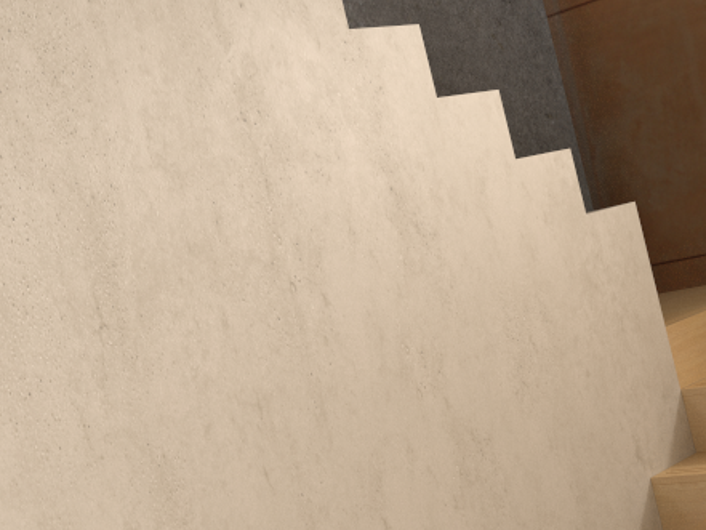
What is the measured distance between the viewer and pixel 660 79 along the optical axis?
4.92 meters

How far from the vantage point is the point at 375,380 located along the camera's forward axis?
10.1 ft

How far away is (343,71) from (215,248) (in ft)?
1.93

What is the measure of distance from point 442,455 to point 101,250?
3.23 ft

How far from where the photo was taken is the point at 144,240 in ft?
8.79

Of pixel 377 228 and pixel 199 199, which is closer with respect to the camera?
pixel 199 199

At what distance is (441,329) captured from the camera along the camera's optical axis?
325 centimetres

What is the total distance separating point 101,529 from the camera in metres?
2.51

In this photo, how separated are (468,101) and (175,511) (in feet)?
4.39

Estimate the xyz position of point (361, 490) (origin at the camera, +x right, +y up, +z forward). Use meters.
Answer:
(0.02, -0.47, 2.98)

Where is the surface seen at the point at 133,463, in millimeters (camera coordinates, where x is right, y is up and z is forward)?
(-395, -358, 2579)

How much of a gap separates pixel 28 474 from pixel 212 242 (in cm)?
61

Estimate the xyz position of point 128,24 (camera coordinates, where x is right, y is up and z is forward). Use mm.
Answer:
(-430, 462, 2739)

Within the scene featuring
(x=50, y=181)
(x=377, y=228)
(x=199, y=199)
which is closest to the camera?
(x=50, y=181)

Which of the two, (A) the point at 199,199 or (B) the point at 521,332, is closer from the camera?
(A) the point at 199,199

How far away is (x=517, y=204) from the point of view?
11.6ft

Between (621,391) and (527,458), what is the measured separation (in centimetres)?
46

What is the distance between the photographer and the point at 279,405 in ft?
9.36

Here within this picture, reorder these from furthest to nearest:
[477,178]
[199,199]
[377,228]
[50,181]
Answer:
1. [477,178]
2. [377,228]
3. [199,199]
4. [50,181]

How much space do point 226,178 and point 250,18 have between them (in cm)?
37

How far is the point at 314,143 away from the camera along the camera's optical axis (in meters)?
3.05

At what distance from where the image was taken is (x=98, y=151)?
264cm
